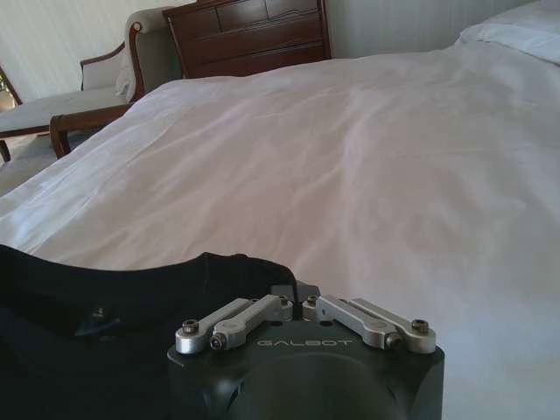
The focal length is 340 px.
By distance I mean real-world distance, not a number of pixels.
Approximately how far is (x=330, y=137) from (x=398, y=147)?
125 mm

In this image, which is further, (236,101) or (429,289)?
(236,101)

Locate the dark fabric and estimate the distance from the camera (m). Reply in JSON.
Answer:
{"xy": [131, 301], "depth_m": 0.263}

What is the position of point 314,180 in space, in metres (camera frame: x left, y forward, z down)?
(-0.050, 0.450, -0.042)

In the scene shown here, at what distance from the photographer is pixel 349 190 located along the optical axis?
0.411m

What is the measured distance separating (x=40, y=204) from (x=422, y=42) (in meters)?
2.927

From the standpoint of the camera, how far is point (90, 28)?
2.993 m

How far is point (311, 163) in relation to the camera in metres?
0.493

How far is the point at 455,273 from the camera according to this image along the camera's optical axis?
0.922 ft

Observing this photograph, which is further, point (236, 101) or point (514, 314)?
point (236, 101)

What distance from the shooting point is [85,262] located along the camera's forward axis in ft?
1.296

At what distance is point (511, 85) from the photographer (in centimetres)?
60.3

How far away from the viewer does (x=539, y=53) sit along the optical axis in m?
0.713

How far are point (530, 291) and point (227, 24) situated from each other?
2.605 metres

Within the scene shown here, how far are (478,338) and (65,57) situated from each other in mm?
3939

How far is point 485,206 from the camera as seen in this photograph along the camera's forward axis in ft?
1.107

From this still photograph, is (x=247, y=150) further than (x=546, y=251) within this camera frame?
Yes

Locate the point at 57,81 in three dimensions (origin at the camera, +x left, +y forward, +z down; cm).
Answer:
(214.4, 332.2, -128.7)
